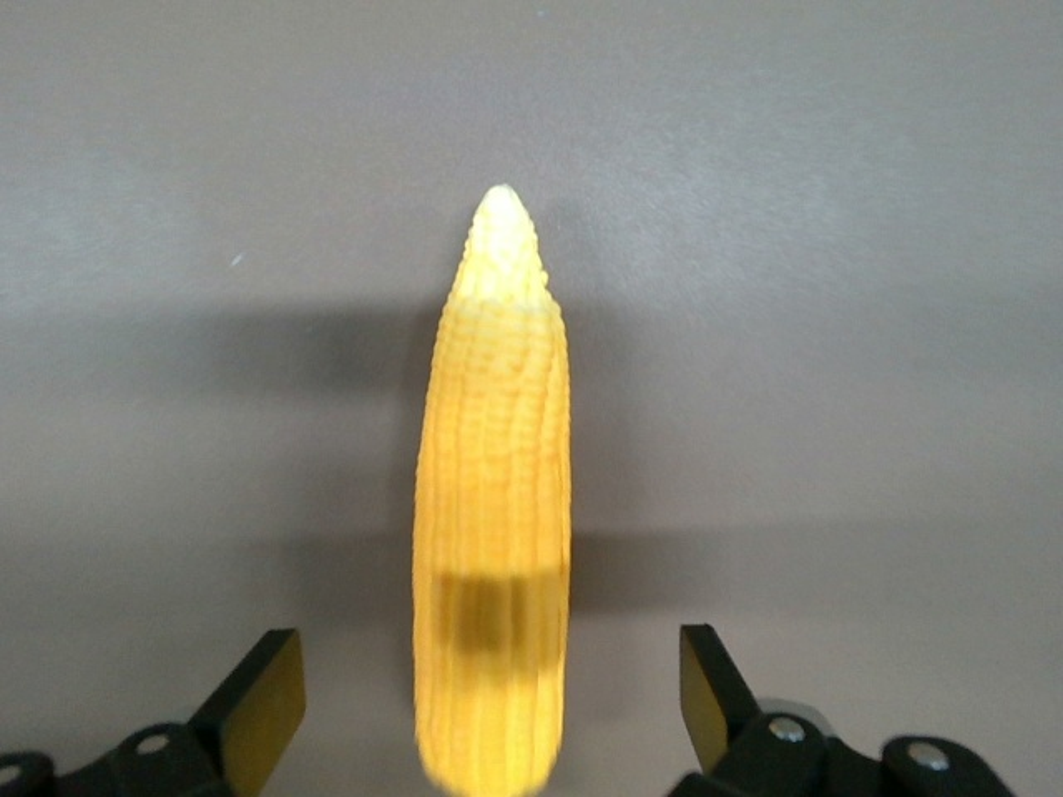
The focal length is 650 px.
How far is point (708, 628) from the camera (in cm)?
14.3
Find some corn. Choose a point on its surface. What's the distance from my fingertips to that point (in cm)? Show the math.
Where the fingertips would meet: at (493, 635), depth ≈ 16.4 cm
Corn: at (492, 522), depth ≈ 17.0 cm
Ahead = object depth - fingertip depth = 17.0 - 16.4 = 0.6 cm
Right of the fingertips ≈ -0.1 cm
Down from the fingertips ≈ -2.8 cm
Total distance = √(ahead² + right² + down²) = √(0.6² + (-0.1)² + (-2.8)²) = 2.9 cm
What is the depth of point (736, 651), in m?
0.218
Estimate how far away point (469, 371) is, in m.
0.171
